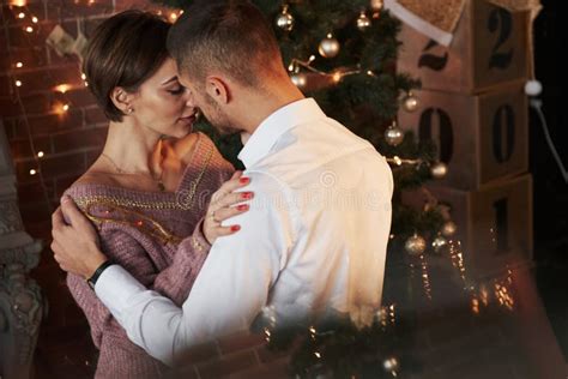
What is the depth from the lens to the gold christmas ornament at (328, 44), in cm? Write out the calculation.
Opposite edges: (329, 33), (329, 57)
Real size across the view ≈ 5.9 cm
Size in the image = 57 − 33 = 24 px
Focal length ≈ 1240 px
Distance from the camera = focal length × real size / size in the image = 1240 × 5.9 / 24 = 304.8 cm
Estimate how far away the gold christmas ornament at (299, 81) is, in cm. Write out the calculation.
Opposite edges: (290, 79), (307, 79)
Real size across the view ≈ 3.8 cm
Size in the image = 307 − 290 = 17 px
Distance from the camera = focal length × real size / size in the image = 1240 × 3.8 / 17 = 277.2 cm
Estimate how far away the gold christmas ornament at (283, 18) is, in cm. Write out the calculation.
Opposite edges: (284, 9), (284, 30)
Real size across the view ≈ 4.9 cm
Size in the image = 30 − 9 = 21 px
Distance from the camera = focal length × real size / size in the image = 1240 × 4.9 / 21 = 289.3 cm
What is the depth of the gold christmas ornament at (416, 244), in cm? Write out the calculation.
Opposite edges: (415, 233), (415, 254)
Real size across the view ≈ 5.3 cm
Size in the image = 254 − 233 = 21 px
Distance from the camera = focal length × real size / size in the image = 1240 × 5.3 / 21 = 313.0 cm
